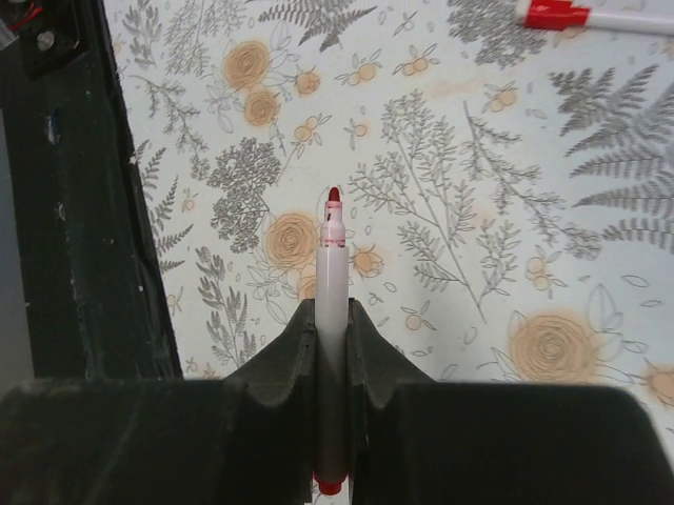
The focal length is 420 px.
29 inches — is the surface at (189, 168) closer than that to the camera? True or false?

True.

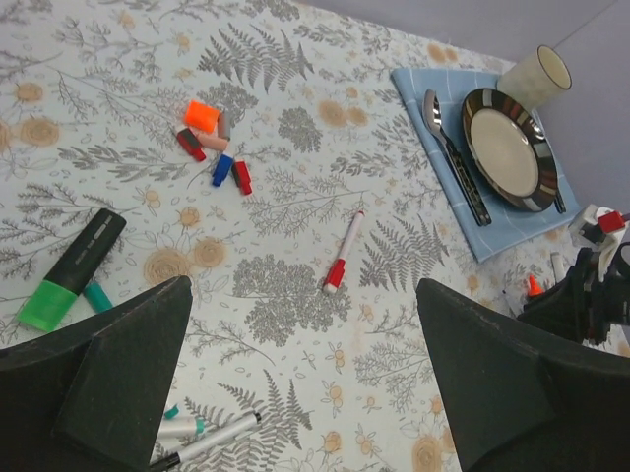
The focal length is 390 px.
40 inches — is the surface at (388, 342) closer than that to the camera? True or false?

True.

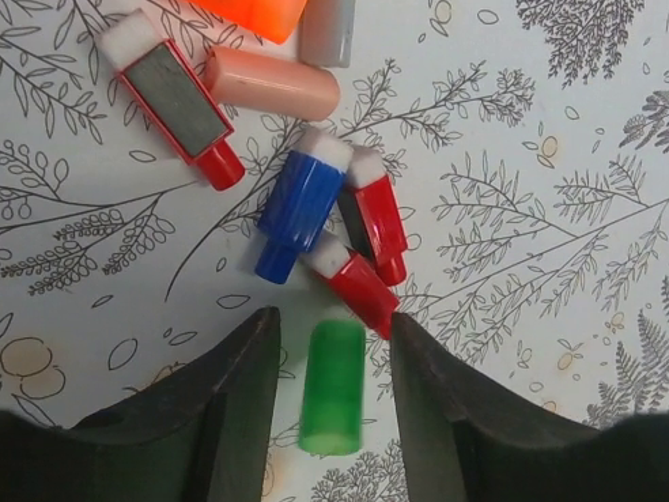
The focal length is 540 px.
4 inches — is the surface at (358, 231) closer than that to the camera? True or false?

False.

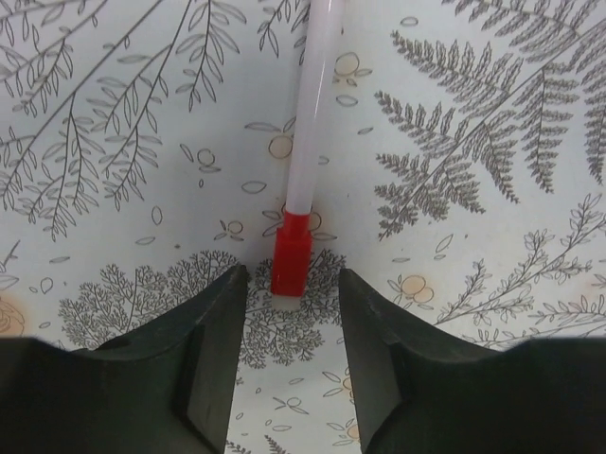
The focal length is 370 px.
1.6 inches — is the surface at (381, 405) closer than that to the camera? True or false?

False.

